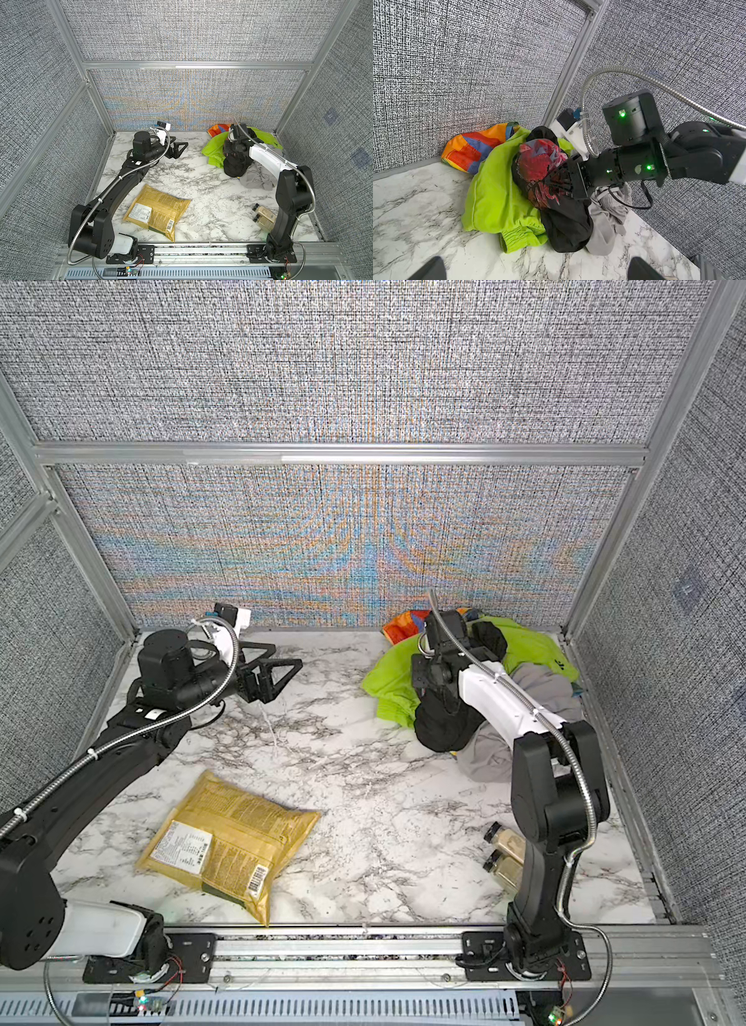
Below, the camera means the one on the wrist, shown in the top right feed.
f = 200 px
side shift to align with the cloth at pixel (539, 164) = 15 mm right
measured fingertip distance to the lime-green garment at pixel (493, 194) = 326 mm
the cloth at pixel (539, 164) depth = 408 mm
